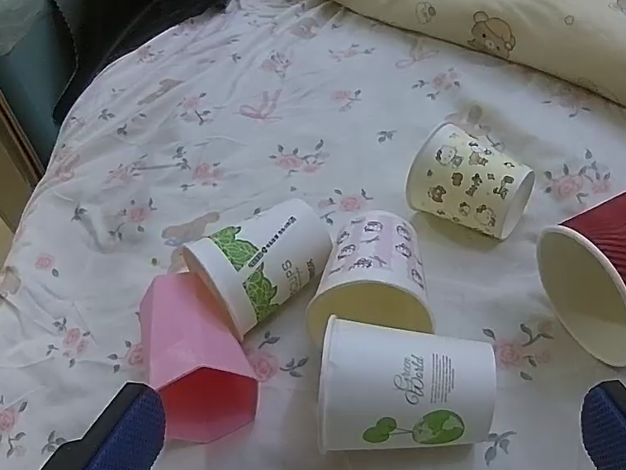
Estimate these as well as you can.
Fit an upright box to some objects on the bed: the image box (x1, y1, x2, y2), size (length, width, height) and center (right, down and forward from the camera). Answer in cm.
- white paper cup: [319, 316, 496, 451], [7.8, 5.1, 6.7], [4.7, 8.1, 23.1] cm
- white paper cup: [405, 122, 535, 240], [7.6, 4.6, 5.7], [10.5, -2.6, 32.6] cm

